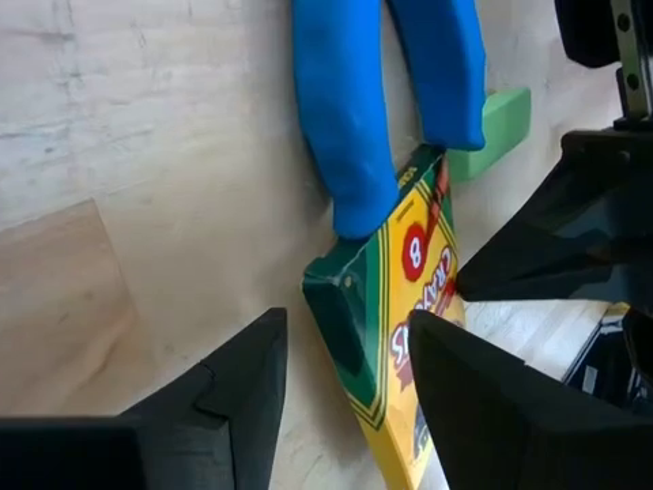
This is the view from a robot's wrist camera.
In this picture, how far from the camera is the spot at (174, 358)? about 9.8 cm
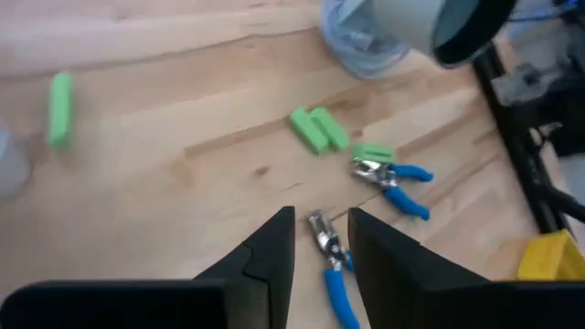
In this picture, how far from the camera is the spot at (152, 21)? about 28.5 cm
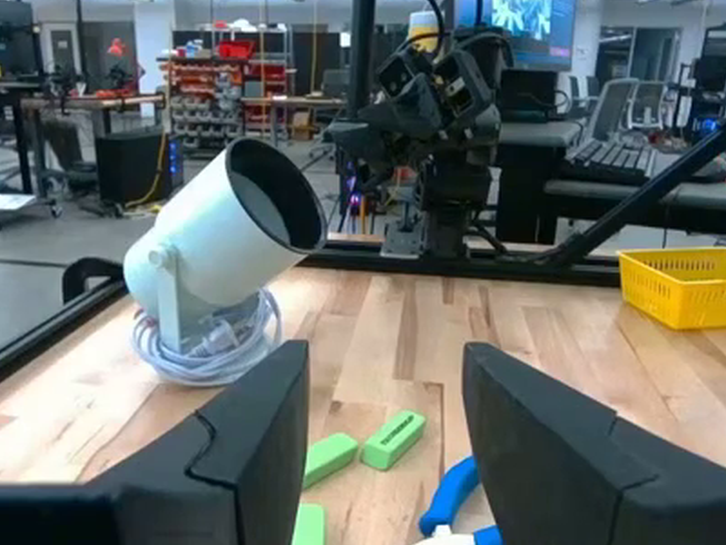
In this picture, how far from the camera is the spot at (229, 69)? about 344.7 cm
